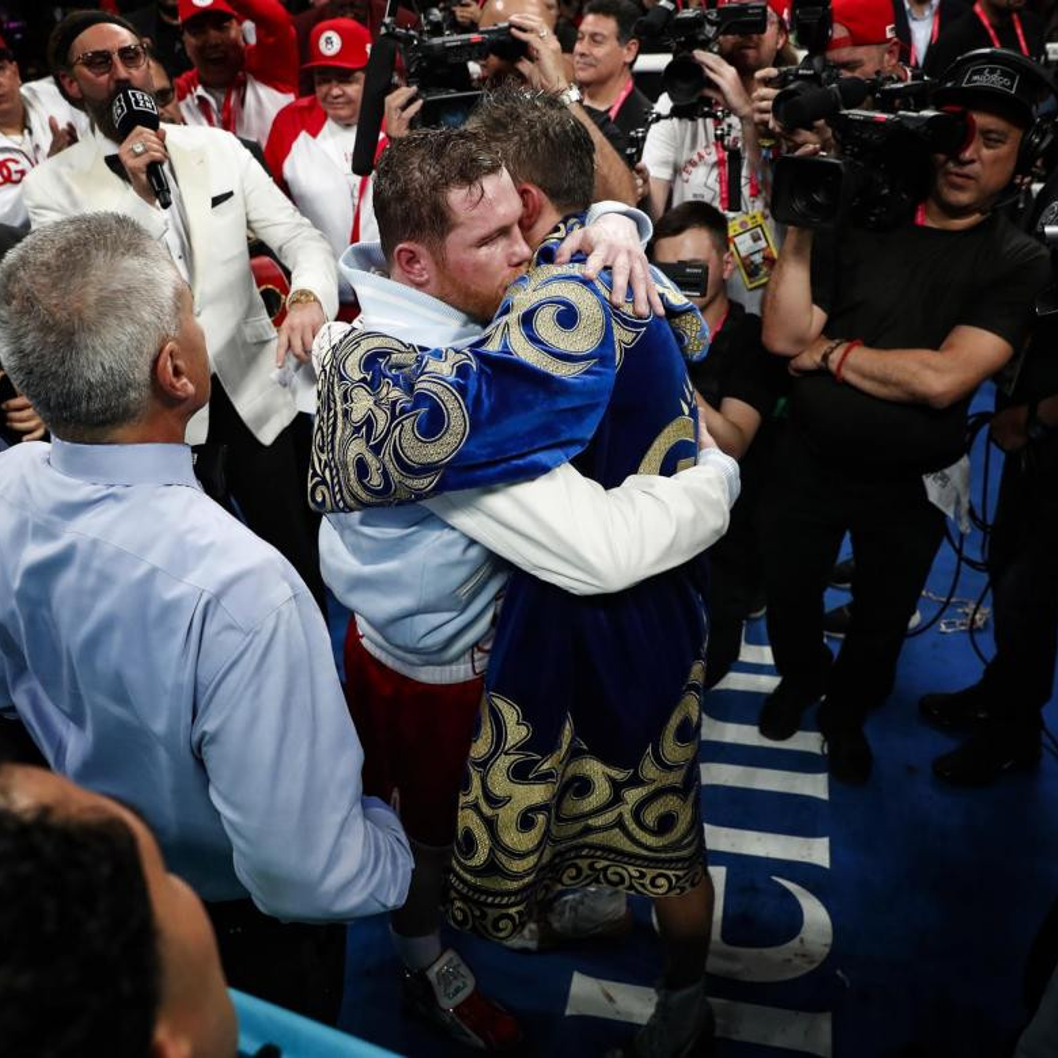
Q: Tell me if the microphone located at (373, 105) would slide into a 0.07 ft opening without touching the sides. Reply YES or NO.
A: NO
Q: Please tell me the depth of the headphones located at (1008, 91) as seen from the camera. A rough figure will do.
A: 6 ft
